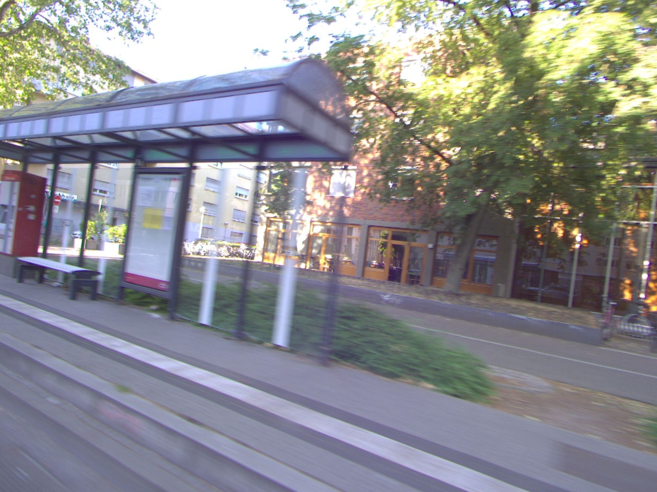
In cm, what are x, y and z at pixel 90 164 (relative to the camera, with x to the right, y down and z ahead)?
(-420, -139, 712)

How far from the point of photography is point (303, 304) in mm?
6028

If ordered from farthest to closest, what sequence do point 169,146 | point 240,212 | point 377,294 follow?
point 240,212
point 377,294
point 169,146

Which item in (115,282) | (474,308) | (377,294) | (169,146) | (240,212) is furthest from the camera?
(240,212)

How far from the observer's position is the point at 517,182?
35.1 ft

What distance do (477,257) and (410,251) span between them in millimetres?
3550

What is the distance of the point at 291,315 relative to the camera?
222 inches

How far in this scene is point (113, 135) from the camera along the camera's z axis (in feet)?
15.7

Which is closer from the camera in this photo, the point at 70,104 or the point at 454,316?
the point at 70,104

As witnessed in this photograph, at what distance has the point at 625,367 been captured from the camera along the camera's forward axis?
7748 mm

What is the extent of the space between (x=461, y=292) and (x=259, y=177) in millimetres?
13492

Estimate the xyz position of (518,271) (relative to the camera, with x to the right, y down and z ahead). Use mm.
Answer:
(10047, 1297, 21601)

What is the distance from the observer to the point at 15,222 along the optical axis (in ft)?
24.7

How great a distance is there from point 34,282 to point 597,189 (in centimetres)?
1735

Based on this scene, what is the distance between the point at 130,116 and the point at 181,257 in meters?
2.04

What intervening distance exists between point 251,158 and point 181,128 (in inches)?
43.6

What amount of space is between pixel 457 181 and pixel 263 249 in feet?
56.6

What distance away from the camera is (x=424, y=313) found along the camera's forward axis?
39.0 ft

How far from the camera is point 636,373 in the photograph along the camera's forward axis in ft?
24.2

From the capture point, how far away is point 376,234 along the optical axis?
77.4 ft

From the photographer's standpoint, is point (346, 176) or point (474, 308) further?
point (474, 308)

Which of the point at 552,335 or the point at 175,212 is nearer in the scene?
the point at 175,212

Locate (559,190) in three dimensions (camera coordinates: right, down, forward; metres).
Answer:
(9.49, -2.21, 16.85)
